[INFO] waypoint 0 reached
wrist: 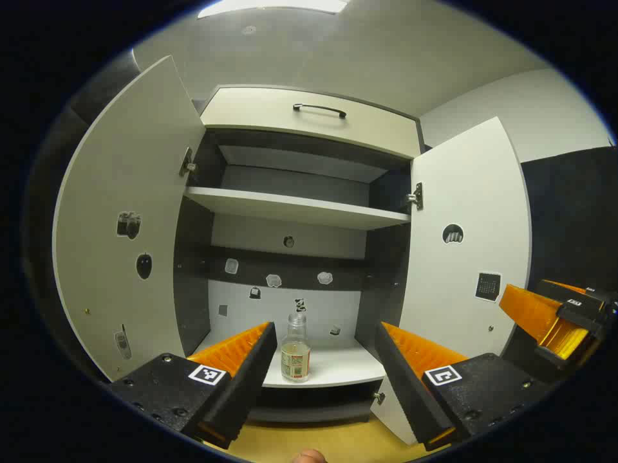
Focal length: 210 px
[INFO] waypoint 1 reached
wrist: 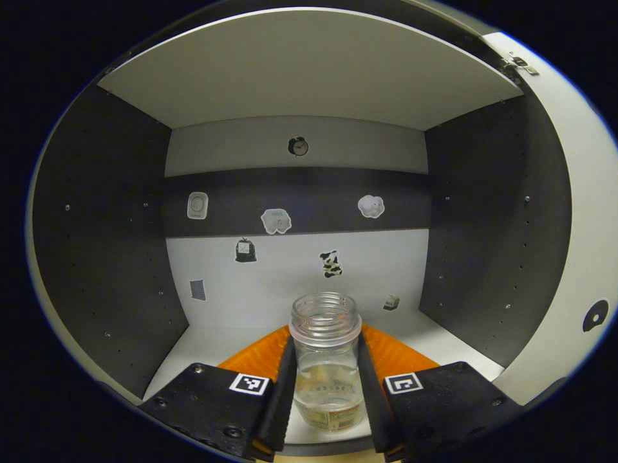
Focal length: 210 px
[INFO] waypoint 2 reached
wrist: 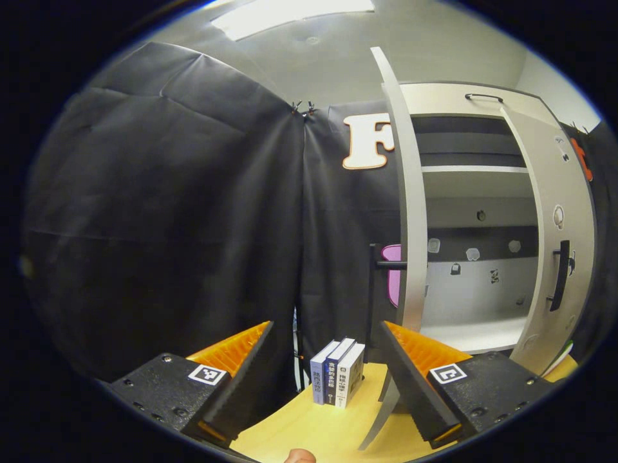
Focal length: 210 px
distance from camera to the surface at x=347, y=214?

The surface at x=347, y=214 appears at a camera distance of 734 millimetres.

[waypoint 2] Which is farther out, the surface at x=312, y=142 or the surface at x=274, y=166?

Of the surface at x=312, y=142 and the surface at x=274, y=166, the camera is farther from the surface at x=312, y=142.

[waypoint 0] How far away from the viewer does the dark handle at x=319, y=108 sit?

The dark handle at x=319, y=108 is at a depth of 387 millimetres.

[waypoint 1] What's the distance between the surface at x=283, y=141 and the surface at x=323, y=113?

As the crow flies, the surface at x=283, y=141 to the surface at x=323, y=113 is 86 millimetres.

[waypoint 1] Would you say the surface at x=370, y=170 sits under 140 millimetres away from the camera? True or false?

False.

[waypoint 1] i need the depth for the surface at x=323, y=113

The surface at x=323, y=113 sits 287 millimetres from the camera.

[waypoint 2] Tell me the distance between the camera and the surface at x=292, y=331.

Along the camera's viewing axis, the surface at x=292, y=331 is 655 millimetres out.

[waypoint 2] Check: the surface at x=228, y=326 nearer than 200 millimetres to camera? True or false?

False.

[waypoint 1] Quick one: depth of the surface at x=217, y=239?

Looking through the camera, the surface at x=217, y=239 is about 312 millimetres away.

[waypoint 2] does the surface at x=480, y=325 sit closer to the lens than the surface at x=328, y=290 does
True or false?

True.

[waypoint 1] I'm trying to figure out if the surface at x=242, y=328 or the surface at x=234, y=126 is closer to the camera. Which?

From the camera's viewpoint, the closer of the surface at x=242, y=328 and the surface at x=234, y=126 is the surface at x=234, y=126.

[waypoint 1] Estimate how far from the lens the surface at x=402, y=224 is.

From where the picture was taken, the surface at x=402, y=224 is about 332 millimetres away.

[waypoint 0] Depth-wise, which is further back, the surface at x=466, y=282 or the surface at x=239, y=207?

Comparing the surface at x=466, y=282 with the surface at x=239, y=207, the object at greater depth is the surface at x=239, y=207.

